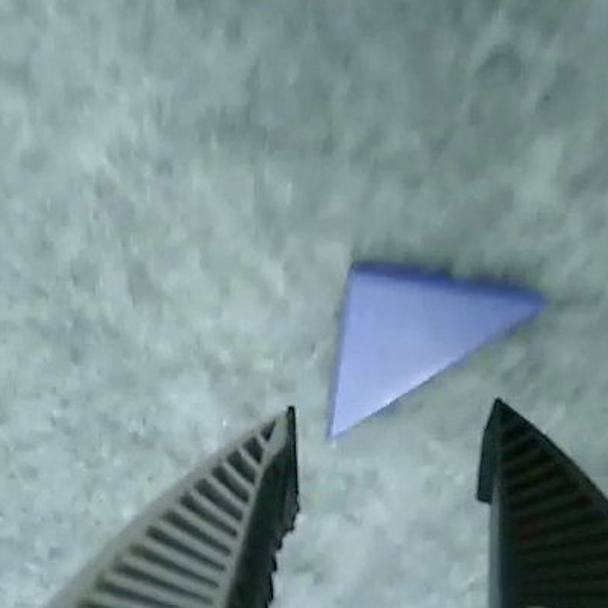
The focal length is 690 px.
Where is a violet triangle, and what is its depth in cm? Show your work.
Location: (420, 329)
Endpoints: (369, 260), (438, 372)
Apparent size = √((438 - 369)² + (372 - 260)²) = 132 px
Physical size ≈ 3.2 cm
Distance from the camera = focal length × physical size / apparent size = 690 × 3.2 / 132 = 16.7 cm
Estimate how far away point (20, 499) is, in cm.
19.0
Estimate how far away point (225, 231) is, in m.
0.162
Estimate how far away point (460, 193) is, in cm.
15.9
